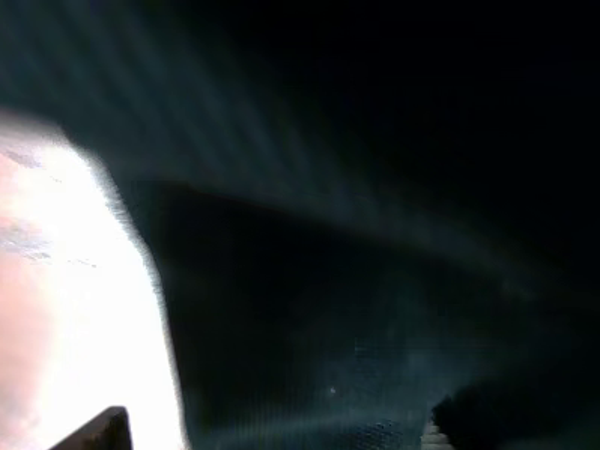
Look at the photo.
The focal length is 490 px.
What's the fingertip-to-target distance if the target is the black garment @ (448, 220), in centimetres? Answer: I'd put it at 5.3 centimetres.
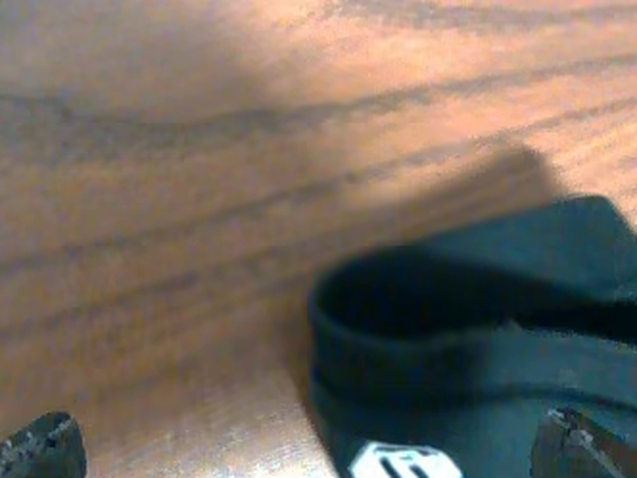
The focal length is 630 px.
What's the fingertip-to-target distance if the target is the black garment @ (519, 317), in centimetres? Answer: I'd put it at 6.4 centimetres.
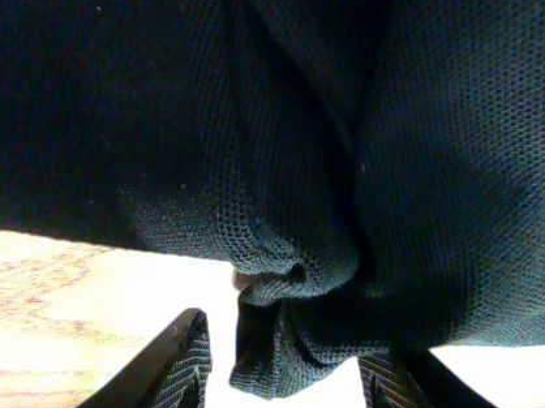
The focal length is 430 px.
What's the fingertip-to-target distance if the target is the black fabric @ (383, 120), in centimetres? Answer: I'd put it at 5.5 centimetres.
